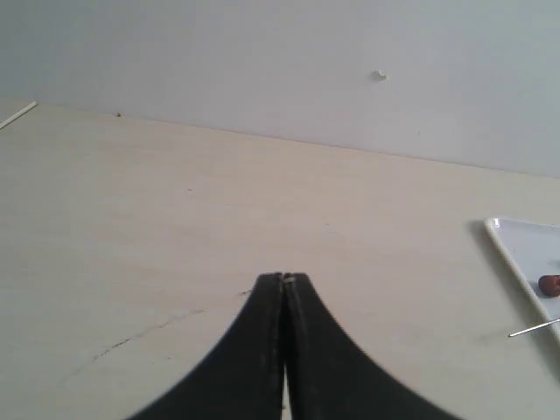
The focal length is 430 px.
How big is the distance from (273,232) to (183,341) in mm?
167

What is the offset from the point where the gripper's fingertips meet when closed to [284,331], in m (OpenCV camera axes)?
(0.000, -0.001, -0.024)

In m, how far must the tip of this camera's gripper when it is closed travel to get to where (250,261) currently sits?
0.302

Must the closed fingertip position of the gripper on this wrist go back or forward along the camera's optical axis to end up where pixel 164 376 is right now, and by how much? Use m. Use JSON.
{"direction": "forward", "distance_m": 0.182}

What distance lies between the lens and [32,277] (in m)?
0.361

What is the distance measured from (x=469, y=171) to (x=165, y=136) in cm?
46.7

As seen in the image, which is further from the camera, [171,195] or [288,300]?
[171,195]

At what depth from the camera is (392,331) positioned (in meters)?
0.369

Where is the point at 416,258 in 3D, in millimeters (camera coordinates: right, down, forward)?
(147, 73, 462)

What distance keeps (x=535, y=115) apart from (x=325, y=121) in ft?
1.016

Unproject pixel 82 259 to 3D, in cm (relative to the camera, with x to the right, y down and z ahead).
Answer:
(-17.5, 6.2, 38.8)

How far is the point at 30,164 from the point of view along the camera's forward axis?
50.8 cm

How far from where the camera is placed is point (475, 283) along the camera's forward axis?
1.448 feet

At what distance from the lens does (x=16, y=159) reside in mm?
513

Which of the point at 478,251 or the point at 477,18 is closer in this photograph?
the point at 478,251

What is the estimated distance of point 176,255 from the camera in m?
0.411

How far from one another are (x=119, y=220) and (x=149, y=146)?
178mm

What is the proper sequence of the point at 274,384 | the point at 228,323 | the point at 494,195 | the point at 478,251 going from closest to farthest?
1. the point at 274,384
2. the point at 228,323
3. the point at 478,251
4. the point at 494,195

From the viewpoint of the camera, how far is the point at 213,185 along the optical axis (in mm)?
530

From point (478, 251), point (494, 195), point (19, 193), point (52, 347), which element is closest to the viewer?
point (52, 347)

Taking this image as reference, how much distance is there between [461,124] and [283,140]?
27.1 centimetres

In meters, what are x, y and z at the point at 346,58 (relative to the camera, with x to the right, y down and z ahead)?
(0.095, -0.187, 0.611)

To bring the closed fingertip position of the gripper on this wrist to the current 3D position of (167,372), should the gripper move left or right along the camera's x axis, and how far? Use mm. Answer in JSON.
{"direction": "left", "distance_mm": 80}

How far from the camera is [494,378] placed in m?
0.343

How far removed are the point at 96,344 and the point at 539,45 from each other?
2.104 feet

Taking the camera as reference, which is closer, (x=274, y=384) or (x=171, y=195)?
(x=274, y=384)

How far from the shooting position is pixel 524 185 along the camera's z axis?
2.172 ft
